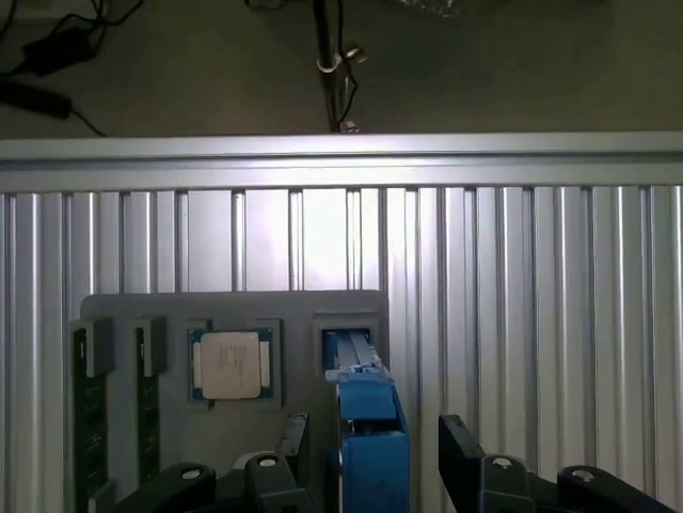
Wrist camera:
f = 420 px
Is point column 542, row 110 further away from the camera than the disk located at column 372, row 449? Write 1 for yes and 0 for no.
1
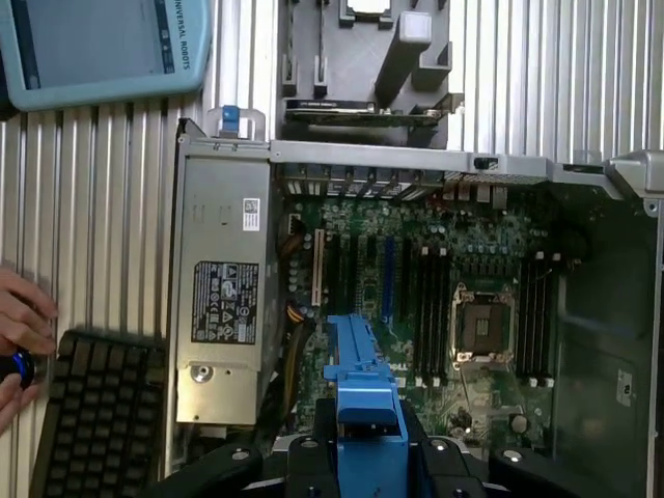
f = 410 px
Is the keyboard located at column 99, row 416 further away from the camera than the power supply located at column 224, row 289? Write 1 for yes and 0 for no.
1
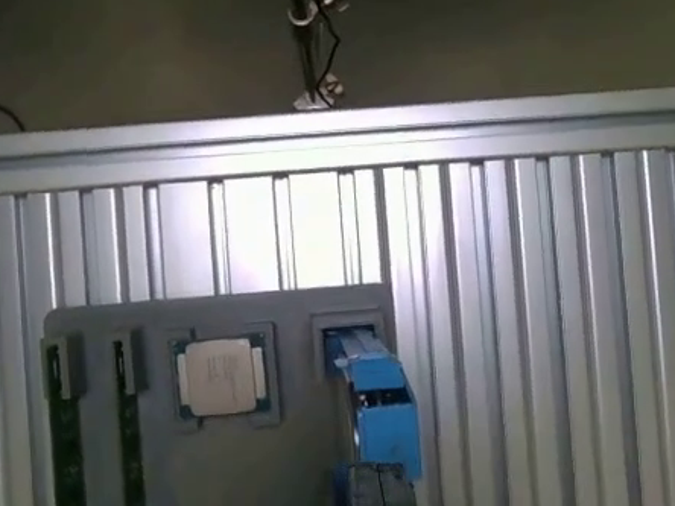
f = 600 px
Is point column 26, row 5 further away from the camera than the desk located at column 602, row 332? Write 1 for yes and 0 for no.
1
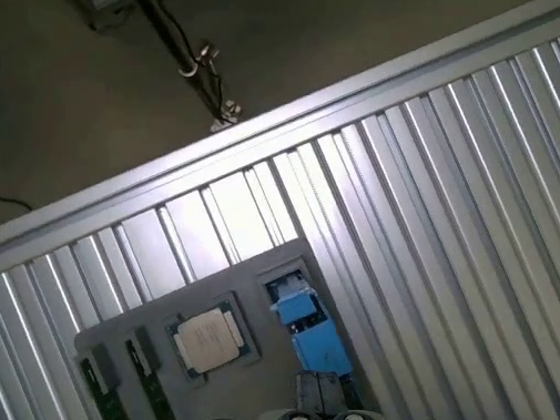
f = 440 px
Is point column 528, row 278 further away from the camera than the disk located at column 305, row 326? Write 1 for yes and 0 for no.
1
